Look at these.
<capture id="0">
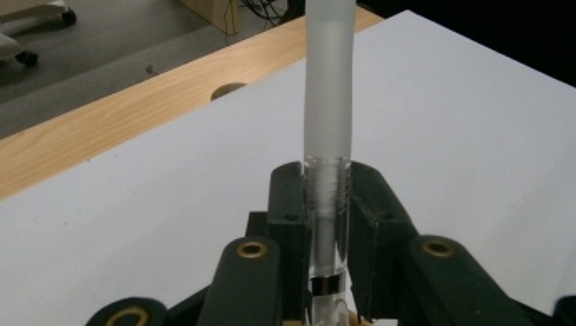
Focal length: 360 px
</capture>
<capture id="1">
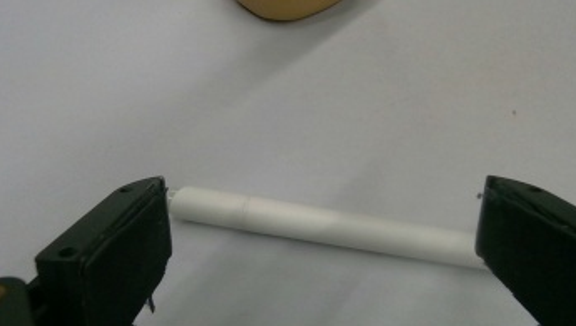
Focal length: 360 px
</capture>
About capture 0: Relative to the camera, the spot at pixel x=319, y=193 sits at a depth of 3.3in.
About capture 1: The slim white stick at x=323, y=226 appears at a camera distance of 5.0in.
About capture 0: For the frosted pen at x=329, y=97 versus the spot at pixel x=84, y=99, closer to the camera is the frosted pen at x=329, y=97.
